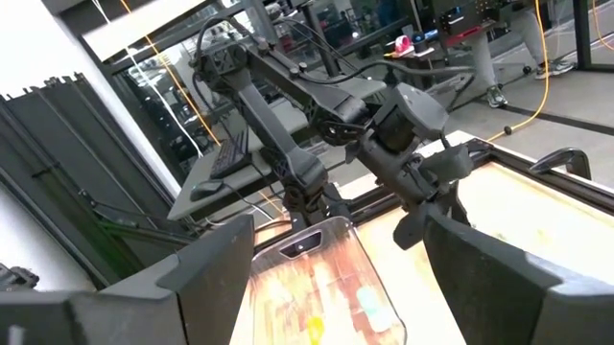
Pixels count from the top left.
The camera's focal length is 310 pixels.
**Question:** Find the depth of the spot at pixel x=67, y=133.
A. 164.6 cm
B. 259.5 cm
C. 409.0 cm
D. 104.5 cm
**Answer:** B. 259.5 cm

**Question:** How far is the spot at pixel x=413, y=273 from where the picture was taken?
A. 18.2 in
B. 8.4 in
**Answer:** A. 18.2 in

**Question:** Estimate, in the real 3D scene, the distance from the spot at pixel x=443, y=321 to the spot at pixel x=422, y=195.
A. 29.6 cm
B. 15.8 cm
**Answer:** B. 15.8 cm

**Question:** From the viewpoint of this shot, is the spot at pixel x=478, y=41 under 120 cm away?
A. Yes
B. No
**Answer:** B. No

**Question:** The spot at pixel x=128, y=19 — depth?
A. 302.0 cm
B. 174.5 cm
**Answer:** A. 302.0 cm

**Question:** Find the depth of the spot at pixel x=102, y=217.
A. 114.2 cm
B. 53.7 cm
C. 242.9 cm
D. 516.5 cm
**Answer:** B. 53.7 cm

